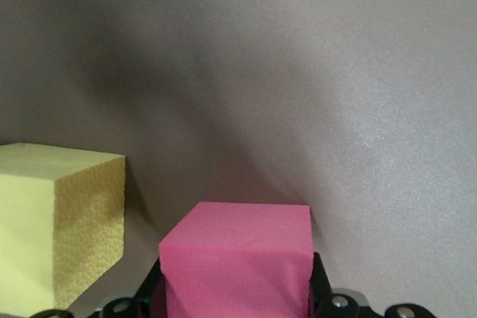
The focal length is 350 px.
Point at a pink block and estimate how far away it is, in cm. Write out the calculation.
Pixel: (237, 261)
Edges: (166, 279), (309, 279)
Size in pixels = 309 - 166 = 143 px
Physical size: about 5.5 cm
Distance = focal length * physical size / size in pixels = 350 * 5.5 / 143 = 13.5 cm
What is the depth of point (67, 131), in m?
0.192
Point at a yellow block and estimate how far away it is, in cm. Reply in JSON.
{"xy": [47, 203], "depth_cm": 13.5}
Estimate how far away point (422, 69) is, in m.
0.171
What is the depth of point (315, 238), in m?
0.186
